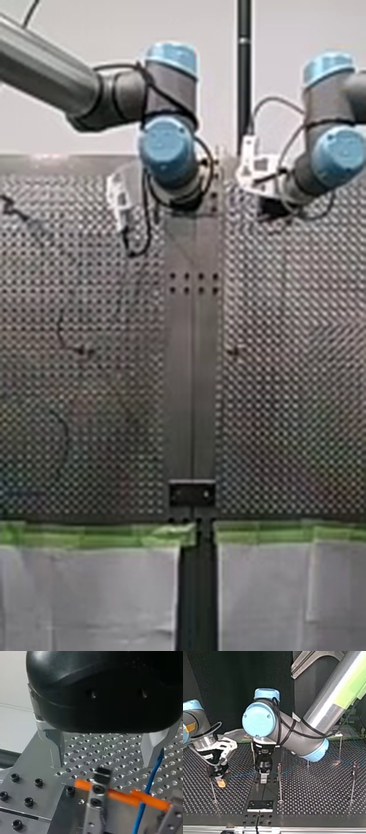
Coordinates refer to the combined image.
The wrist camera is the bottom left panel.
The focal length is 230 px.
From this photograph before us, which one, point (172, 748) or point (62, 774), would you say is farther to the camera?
point (172, 748)

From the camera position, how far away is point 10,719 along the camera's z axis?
1547 mm

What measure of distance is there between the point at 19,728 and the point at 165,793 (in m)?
1.326

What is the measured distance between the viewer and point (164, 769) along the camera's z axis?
1.096ft

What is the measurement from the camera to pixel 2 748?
133.9 centimetres

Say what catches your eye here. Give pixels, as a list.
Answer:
- posts (95, 803)
- orange clip (120, 793)

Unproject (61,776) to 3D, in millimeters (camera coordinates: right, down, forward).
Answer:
(-39, 44, 301)

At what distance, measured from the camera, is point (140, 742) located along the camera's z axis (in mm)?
377

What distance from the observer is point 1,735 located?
55.97 inches

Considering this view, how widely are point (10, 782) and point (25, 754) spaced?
55mm

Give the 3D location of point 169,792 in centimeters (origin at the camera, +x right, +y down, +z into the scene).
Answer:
(10.0, 6.5, 30.1)

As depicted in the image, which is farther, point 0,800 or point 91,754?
point 91,754

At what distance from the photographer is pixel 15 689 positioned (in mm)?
1549

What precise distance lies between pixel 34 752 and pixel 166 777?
18.8cm

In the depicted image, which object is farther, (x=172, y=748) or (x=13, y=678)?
(x=13, y=678)

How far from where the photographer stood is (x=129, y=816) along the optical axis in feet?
0.867

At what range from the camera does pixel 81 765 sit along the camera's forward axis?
12.67 inches

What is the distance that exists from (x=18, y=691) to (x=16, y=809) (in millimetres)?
1425
